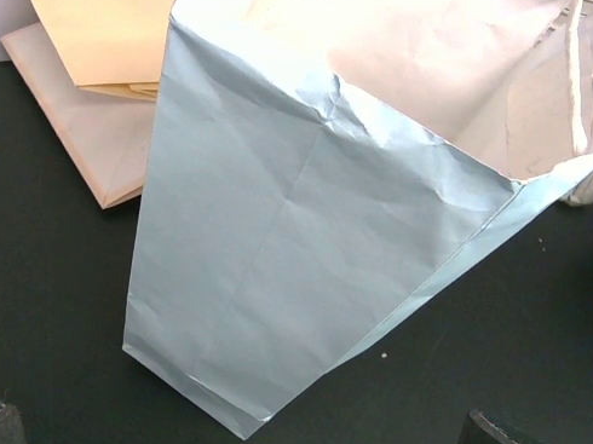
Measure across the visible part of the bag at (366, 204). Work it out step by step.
Real span ≈ 13.5 cm
Opposite edges: (148, 172), (521, 227)
Span in pixels = √((521 - 148)² + (227 - 172)²) = 377 px
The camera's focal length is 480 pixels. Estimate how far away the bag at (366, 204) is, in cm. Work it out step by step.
Distance = focal length × real span / span in pixels = 480 × 13.5 / 377 = 17.2 cm
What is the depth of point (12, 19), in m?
0.540
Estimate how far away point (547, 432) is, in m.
0.392
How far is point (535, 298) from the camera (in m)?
0.486
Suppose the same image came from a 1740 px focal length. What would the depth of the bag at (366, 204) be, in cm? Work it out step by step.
Distance = focal length × real span / span in pixels = 1740 × 13.5 / 377 = 62.3 cm
